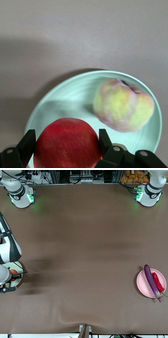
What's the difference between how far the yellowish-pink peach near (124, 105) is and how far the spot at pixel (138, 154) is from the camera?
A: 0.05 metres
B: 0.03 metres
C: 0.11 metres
A

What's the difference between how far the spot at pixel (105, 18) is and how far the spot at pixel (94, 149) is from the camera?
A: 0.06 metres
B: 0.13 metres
A

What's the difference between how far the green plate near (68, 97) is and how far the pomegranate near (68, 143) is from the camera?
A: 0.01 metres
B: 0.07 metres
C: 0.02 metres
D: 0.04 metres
B

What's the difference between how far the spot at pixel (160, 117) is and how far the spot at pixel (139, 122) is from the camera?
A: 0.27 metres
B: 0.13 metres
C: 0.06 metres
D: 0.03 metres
C

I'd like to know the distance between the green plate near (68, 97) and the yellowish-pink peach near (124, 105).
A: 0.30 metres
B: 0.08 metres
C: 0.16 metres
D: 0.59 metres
B

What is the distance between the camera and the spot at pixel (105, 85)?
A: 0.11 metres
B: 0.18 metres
B

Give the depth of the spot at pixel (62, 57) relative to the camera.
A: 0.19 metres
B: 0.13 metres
A

